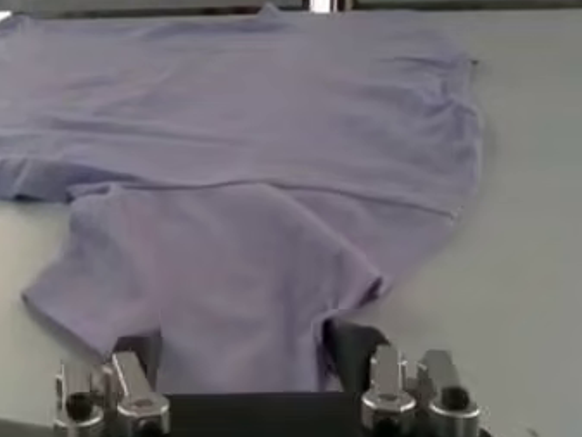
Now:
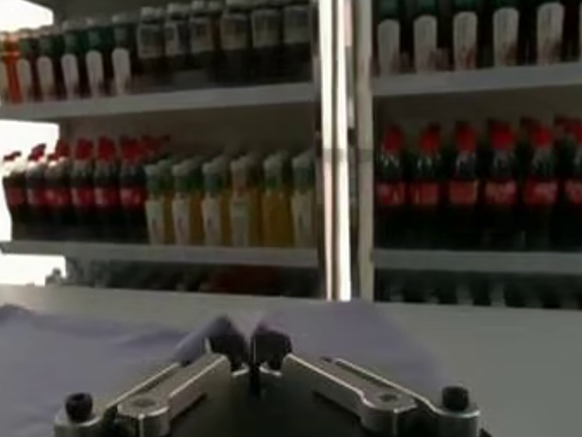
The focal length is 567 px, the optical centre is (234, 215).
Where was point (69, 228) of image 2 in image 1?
out of view
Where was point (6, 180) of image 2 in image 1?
out of view
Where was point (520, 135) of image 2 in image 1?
out of view
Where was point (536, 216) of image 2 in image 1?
out of view
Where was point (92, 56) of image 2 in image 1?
out of view
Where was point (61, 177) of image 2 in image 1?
out of view
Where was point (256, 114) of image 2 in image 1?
out of view
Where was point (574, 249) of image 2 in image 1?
out of view
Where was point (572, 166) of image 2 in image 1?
out of view
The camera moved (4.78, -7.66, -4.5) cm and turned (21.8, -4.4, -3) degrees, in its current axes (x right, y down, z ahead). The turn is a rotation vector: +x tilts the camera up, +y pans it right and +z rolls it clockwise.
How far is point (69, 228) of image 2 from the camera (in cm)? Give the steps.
In image 1: out of view, so can't triangulate
Depth by eye ≈ 145.9 cm
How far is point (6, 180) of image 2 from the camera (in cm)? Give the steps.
In image 1: out of view, so can't triangulate
Depth by eye ≈ 148.3 cm
